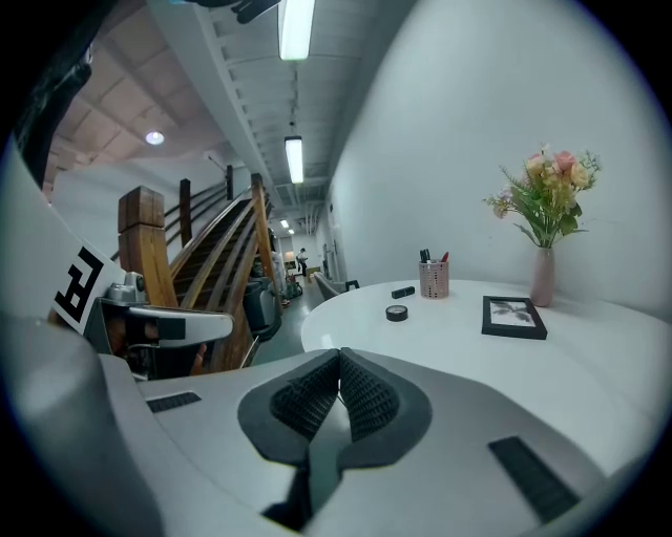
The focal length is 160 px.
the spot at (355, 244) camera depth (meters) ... 2.09
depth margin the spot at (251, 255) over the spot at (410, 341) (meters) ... 1.93
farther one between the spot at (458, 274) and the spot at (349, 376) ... spot at (458, 274)
